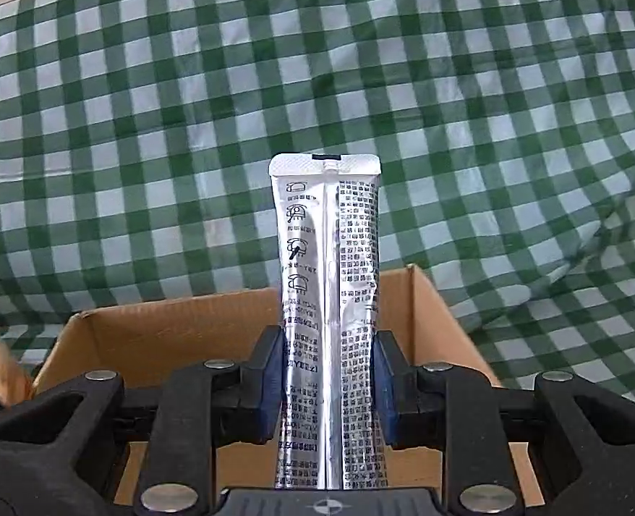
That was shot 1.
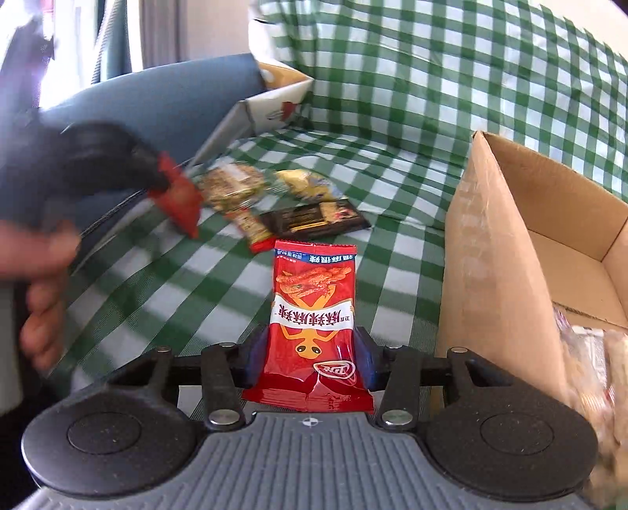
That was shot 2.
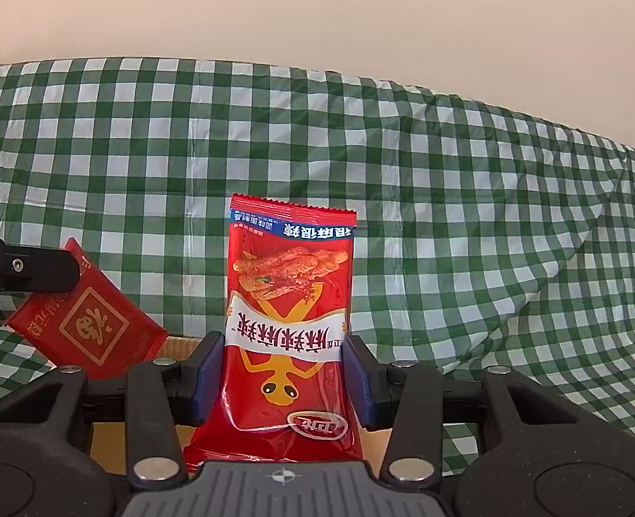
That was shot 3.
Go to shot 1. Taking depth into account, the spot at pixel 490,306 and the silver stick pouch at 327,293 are 18.4 inches apart.
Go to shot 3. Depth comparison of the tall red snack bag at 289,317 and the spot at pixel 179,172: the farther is the spot at pixel 179,172.
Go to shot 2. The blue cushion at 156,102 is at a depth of 11.2 inches.
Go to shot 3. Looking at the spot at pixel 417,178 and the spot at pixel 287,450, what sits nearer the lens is the spot at pixel 287,450.
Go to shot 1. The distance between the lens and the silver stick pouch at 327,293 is 4.9 inches.
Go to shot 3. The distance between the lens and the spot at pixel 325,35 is 30.0 inches.
